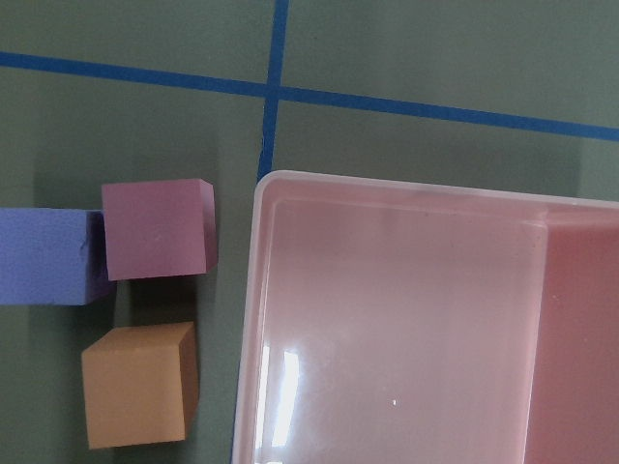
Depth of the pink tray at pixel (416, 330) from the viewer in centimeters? Roughly 35.2 cm
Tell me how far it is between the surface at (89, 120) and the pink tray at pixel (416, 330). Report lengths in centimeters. Roughly 29.4 cm
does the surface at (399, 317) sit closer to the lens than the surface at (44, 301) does No
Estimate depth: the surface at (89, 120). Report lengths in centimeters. Roughly 32.6 cm
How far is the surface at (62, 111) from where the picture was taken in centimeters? Roughly 32.4 cm
